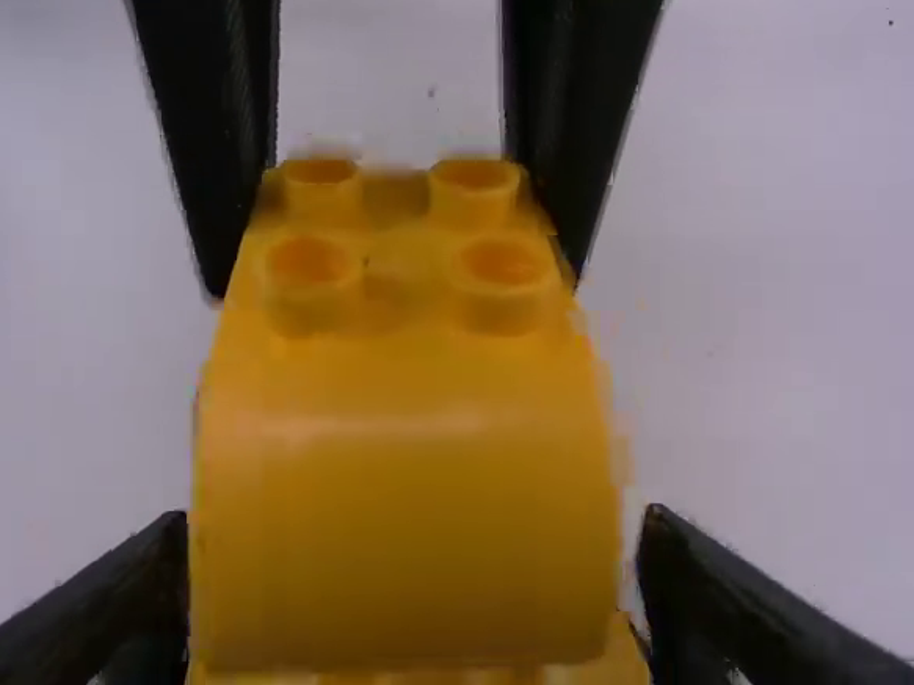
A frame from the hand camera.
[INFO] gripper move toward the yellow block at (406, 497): 0.0 inches left, 1.5 inches up, 1.3 inches back.
